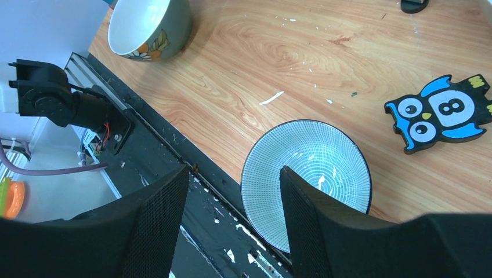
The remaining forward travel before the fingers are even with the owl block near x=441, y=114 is 62 millimetres.
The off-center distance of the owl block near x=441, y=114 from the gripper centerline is 166 millimetres right.
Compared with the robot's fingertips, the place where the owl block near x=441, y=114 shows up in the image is higher.
